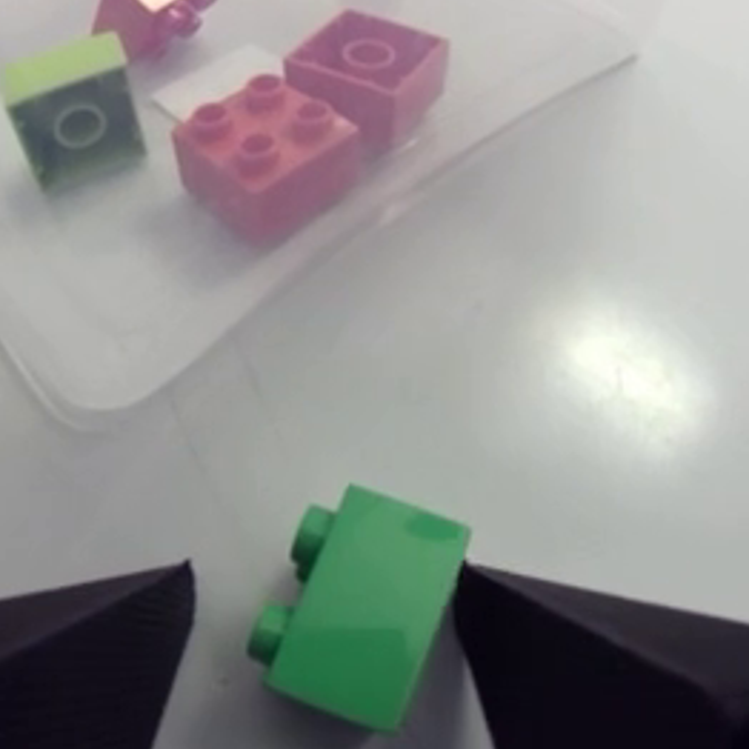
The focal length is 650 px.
How far into the scene is the small lime brick at [70, 110], counting from the camera, in cm? Round it.
14
Determine whether the green duplo brick at [364, 616] is narrower than 1 cm. (yes/no)
No.
Looking at this photo, is the green duplo brick at [364, 616] or the red four-stud brick at [267, 150] farther from where the picture was taken?
red four-stud brick
Looking at this photo, what's the depth of the darker red brick at [370, 61], in cm? Round it.
15
